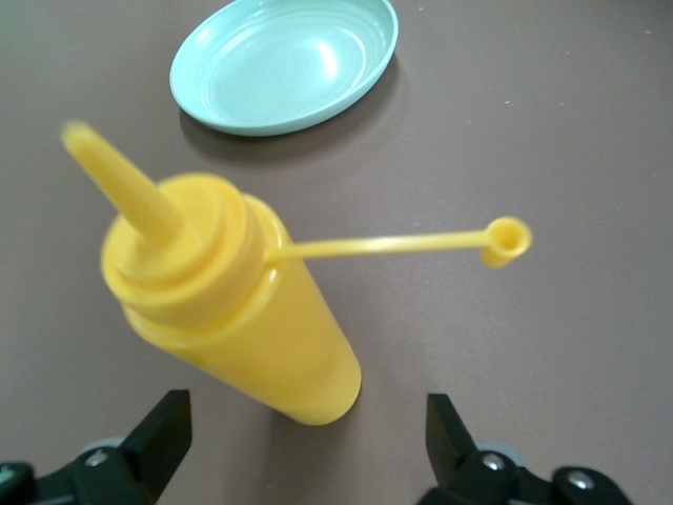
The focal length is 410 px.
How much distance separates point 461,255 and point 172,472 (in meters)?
0.184

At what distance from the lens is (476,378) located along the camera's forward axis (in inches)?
8.22

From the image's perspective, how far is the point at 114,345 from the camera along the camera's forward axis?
0.258 meters

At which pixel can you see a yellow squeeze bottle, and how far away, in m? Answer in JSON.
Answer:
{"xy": [247, 306], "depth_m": 0.095}

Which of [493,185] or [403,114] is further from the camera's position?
[403,114]

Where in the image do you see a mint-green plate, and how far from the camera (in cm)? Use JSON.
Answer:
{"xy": [283, 61], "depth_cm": 36.4}

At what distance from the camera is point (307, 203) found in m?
0.285

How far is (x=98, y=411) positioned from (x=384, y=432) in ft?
0.552

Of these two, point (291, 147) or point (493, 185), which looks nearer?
point (493, 185)

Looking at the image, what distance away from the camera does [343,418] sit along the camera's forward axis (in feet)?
0.690

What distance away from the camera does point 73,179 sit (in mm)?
347

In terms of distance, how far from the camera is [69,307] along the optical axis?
28.0 centimetres

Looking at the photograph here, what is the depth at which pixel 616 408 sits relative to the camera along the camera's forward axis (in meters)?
0.191

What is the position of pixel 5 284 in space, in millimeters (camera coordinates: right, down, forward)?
(-249, 23, 301)

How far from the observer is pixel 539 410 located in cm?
19.6

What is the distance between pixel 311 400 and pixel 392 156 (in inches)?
7.45

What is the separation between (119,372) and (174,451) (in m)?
0.138

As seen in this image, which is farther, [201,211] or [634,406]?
[634,406]

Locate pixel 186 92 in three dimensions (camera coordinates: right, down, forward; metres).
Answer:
(-0.131, -0.140, 0.348)
